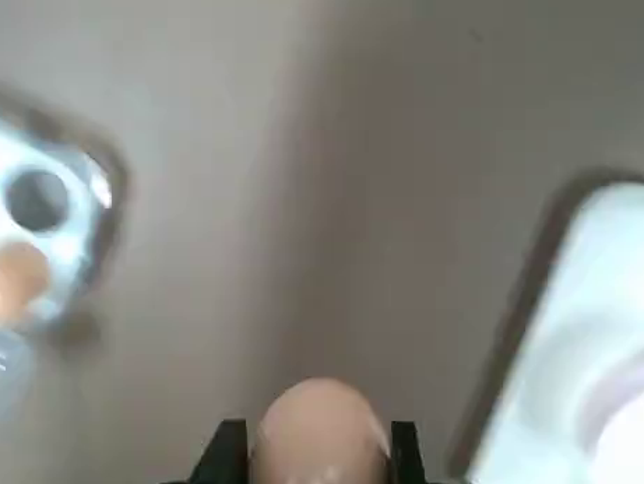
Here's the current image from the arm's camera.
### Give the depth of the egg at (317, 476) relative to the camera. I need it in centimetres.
about 13.6 centimeters

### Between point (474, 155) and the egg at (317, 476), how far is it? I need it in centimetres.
about 23.2 centimeters

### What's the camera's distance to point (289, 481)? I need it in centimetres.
about 13.7 centimeters

